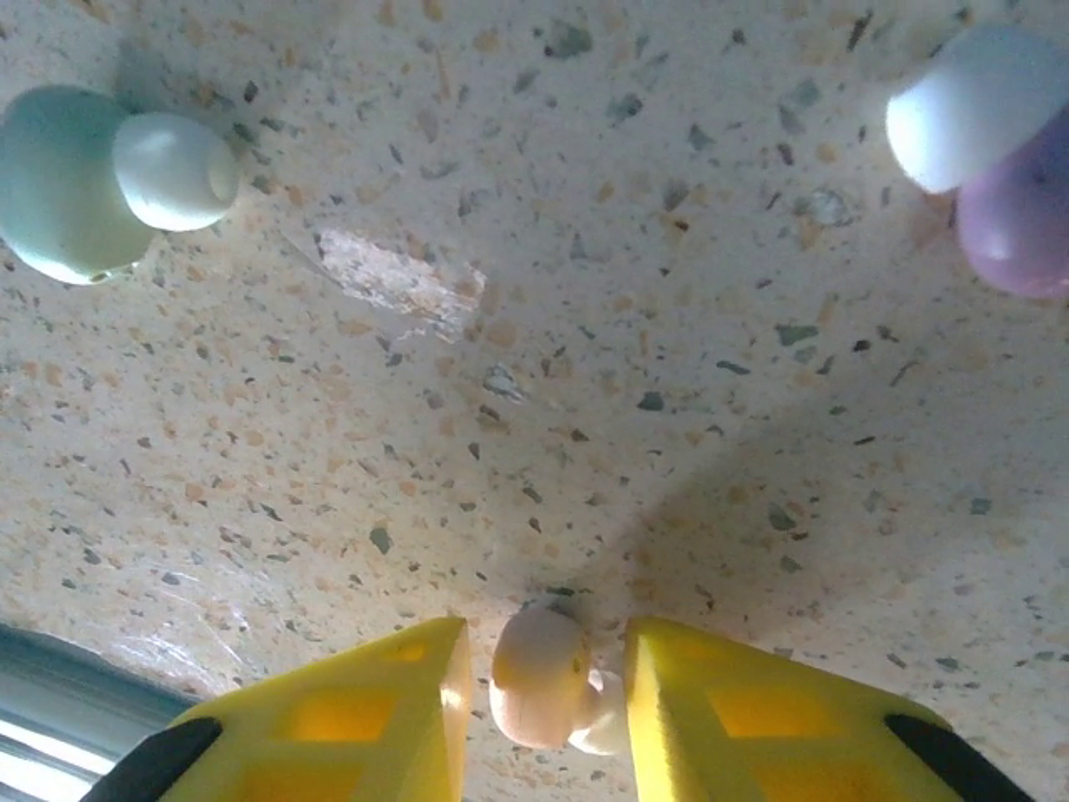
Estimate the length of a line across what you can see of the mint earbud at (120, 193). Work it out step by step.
True span ≈ 1.9 cm
Edges: (120, 102), (120, 273)
Span in pixels = 273 - 102 = 171 px
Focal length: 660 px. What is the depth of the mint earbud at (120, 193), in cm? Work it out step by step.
Depth = focal length * true span / span in pixels = 660 * 1.9 / 171 = 7.3 cm
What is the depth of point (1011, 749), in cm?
9.3
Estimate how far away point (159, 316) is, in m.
0.089
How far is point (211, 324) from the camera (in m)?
0.088
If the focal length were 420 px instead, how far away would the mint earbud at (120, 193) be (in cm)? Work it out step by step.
Depth = focal length * true span / span in pixels = 420 * 1.9 / 171 = 4.7 cm
